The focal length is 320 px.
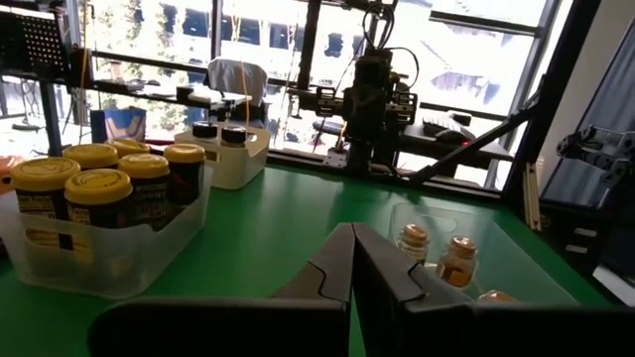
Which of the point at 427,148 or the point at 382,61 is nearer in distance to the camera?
the point at 382,61

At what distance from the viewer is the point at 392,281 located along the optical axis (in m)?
0.065

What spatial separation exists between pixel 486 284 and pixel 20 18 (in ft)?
8.809

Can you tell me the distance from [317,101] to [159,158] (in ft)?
1.091

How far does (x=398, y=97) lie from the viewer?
57.7cm

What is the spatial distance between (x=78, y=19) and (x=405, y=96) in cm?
264.6

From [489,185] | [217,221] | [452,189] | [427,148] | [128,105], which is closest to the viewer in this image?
[217,221]

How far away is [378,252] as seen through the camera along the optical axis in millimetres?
80

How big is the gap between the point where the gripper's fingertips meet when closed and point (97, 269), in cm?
28.1

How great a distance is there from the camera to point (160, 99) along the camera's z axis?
74.97 inches

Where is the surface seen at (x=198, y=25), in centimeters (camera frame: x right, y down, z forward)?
(-118.7, -152.6, 310.8)

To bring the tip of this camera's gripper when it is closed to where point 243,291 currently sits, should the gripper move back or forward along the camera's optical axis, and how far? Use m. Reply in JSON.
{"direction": "forward", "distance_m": 0.234}

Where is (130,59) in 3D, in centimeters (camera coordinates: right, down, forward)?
(-187.8, -121.3, 314.2)

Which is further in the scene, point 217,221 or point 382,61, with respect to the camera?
point 382,61

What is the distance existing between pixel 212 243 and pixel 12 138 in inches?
138.70

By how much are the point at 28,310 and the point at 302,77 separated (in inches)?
40.28

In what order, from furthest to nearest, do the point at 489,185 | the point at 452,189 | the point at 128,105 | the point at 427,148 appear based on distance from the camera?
the point at 128,105
the point at 427,148
the point at 489,185
the point at 452,189

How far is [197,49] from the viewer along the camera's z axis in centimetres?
317.5

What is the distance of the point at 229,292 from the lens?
338 millimetres

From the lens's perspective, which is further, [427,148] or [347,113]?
[427,148]

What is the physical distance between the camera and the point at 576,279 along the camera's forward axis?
47.4 centimetres

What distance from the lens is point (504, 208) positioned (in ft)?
2.351

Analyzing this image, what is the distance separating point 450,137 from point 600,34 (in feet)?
7.430

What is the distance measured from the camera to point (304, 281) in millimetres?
66

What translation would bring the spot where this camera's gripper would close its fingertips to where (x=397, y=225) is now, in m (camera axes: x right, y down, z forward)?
(0.092, 0.039, 0.317)

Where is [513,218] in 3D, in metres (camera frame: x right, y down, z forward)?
(0.403, 0.077, 0.667)

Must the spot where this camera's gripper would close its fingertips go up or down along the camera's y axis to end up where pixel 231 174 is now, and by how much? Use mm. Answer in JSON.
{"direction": "up", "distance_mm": 33}
